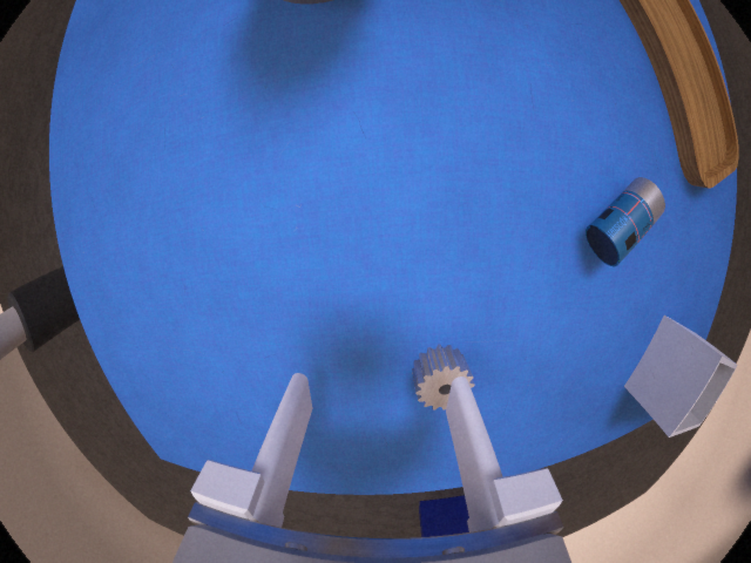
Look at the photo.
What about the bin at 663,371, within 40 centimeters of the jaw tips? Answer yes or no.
yes
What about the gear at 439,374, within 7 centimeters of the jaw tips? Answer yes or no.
yes
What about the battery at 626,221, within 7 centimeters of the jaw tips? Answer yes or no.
no
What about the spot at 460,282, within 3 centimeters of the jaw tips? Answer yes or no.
no
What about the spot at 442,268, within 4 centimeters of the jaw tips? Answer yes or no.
no
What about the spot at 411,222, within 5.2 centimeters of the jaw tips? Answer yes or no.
no
